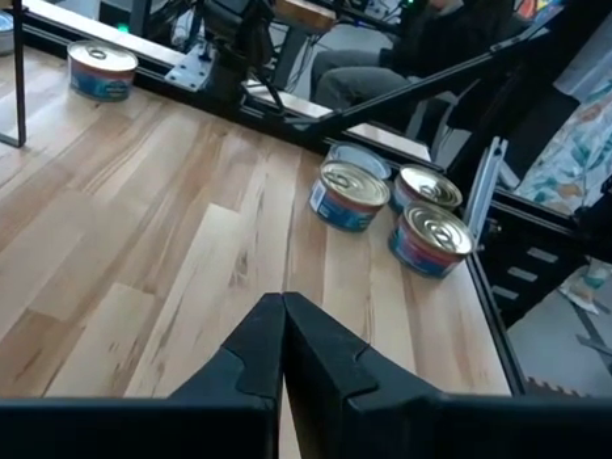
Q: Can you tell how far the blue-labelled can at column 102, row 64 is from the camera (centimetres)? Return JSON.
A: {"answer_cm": 52.6}
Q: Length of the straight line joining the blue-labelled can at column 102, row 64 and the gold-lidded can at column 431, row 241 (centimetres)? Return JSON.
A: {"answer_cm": 44.2}
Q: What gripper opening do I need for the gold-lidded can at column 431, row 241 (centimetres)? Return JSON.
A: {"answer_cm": 7.7}
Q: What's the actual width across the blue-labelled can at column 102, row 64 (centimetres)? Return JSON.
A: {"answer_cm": 7.9}
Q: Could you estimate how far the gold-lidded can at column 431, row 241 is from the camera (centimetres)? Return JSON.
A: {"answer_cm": 44.8}
